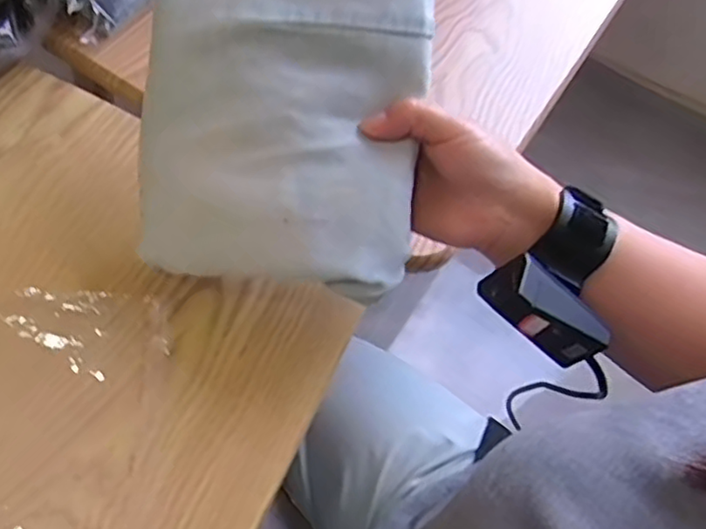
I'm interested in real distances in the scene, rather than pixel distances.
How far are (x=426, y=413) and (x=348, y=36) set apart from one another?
37.8cm

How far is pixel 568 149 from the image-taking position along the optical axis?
157.0 centimetres

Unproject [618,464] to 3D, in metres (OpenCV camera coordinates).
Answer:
(0.095, 0.073, 0.250)

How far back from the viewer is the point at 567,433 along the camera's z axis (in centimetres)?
27.6

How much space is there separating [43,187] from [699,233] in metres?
1.640

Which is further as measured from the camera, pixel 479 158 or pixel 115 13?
pixel 115 13

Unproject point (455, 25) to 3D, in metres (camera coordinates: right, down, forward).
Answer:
(0.087, -0.210, 0.558)

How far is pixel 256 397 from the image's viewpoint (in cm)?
38.5

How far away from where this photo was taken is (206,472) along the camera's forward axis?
36.1 cm

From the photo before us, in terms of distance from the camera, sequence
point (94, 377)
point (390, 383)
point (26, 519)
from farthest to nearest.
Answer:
point (390, 383) → point (94, 377) → point (26, 519)

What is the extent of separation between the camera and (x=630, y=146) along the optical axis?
1.531 meters

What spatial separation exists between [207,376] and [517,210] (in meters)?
0.209

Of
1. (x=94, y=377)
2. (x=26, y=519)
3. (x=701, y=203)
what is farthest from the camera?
(x=701, y=203)

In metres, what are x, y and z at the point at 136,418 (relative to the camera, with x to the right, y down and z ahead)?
(-0.131, 0.094, 0.363)

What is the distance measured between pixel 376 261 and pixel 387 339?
935mm

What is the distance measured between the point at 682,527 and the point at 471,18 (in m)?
0.458

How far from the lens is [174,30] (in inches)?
13.69

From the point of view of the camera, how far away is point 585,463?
0.258 meters

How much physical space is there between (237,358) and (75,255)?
13.6 centimetres

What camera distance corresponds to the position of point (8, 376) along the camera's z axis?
357 millimetres

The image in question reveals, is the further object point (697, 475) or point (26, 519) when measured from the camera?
point (26, 519)

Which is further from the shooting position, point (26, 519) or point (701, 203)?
point (701, 203)

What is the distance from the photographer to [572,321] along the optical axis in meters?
0.350
